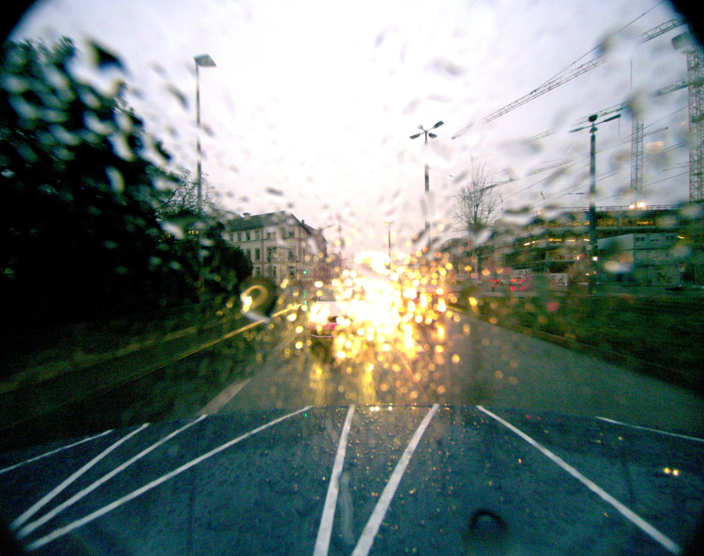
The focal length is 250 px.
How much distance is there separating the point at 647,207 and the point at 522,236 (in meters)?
24.1

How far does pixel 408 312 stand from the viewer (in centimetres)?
1165

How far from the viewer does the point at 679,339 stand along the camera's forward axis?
581cm

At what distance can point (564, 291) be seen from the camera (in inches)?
809

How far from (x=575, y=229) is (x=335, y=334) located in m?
74.2

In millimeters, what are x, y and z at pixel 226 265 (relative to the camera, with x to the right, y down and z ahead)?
(-5616, -655, 10913)

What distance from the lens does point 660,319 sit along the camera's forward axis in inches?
309

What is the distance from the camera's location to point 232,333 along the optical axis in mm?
9076

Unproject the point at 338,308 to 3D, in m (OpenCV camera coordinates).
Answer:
(-0.40, 0.74, 6.48)

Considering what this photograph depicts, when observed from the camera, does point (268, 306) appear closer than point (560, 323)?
No

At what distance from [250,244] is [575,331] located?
52418 mm

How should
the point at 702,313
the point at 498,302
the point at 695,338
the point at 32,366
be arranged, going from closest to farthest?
1. the point at 32,366
2. the point at 695,338
3. the point at 702,313
4. the point at 498,302

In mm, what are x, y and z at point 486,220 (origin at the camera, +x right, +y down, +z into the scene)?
(6305, -2854, 11688)

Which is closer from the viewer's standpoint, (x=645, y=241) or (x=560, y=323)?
(x=560, y=323)

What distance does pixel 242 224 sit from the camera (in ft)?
178

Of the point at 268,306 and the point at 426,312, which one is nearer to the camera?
the point at 426,312

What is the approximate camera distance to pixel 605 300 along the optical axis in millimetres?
14032

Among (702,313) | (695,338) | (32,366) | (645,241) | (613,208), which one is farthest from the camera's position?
(613,208)

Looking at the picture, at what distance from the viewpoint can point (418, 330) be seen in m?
11.3

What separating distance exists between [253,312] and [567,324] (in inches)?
453

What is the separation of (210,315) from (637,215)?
3472 inches

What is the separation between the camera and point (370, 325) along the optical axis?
619cm

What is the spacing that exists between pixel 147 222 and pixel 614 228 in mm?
83676
